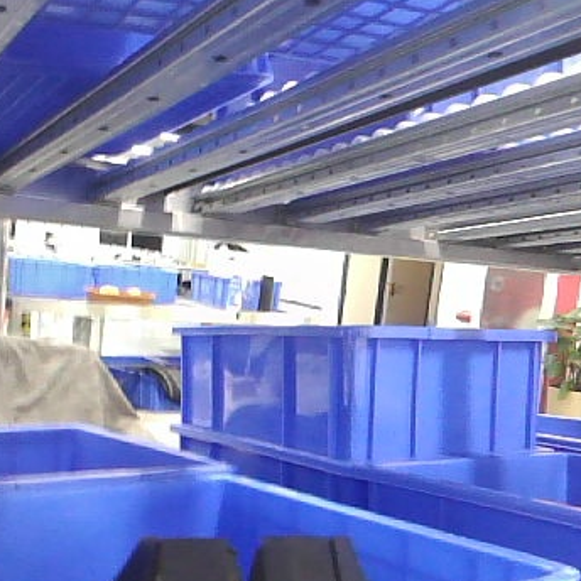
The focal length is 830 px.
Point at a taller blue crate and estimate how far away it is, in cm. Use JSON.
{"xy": [360, 394], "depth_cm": 92.9}
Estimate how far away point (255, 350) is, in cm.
106.5
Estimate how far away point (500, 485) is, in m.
1.01
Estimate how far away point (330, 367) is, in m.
0.94
